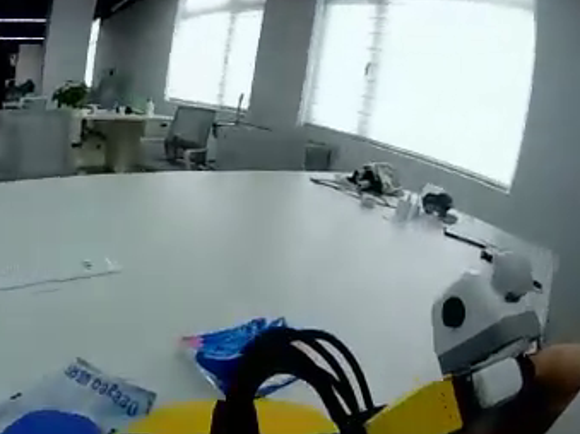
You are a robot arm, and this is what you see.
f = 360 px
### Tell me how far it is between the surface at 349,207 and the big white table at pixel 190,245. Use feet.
~2.2 ft

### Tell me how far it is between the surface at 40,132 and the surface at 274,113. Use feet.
~6.9 ft

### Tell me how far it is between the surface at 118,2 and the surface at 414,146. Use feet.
~19.2 ft

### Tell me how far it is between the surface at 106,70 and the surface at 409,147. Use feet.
~18.5 ft

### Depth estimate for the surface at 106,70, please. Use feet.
~18.3 ft

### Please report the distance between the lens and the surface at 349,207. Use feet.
~4.0 ft

